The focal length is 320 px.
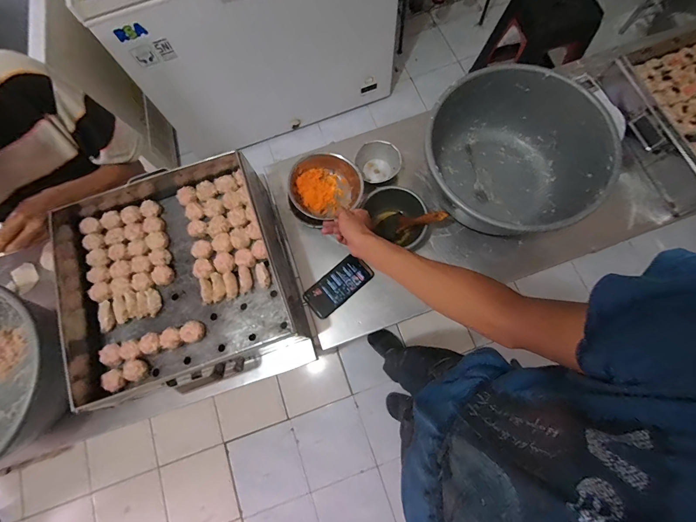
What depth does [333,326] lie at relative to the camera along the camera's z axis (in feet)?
2.41

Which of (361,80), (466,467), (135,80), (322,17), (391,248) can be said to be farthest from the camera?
(361,80)

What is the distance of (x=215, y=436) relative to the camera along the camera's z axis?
1.44 m

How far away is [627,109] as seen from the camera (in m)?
0.78

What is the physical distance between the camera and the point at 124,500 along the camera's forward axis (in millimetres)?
1383

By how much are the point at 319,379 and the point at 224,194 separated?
1.05 m

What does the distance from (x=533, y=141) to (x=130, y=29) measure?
1.31 metres

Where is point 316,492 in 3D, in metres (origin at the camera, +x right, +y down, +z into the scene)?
(-0.138, 1.003, 1.378)

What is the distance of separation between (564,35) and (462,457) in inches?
70.62

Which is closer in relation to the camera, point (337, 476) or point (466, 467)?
point (466, 467)

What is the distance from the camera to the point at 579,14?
1.28 metres

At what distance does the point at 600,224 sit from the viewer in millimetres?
772

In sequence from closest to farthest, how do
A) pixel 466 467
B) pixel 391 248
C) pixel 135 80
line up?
pixel 466 467
pixel 391 248
pixel 135 80

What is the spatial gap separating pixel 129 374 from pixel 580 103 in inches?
41.62

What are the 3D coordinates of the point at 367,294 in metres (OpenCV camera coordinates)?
(0.046, 0.078, 0.742)

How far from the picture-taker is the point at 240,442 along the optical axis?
1438mm

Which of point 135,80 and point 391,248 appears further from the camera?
point 135,80

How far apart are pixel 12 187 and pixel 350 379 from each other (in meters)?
1.29

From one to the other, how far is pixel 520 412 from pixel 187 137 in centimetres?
164.9

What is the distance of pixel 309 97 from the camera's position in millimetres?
1647

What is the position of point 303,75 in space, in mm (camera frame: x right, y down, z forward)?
(-216, -910, 1559)

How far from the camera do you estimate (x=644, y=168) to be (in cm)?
77.4

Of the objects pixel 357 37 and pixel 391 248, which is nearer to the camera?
pixel 391 248
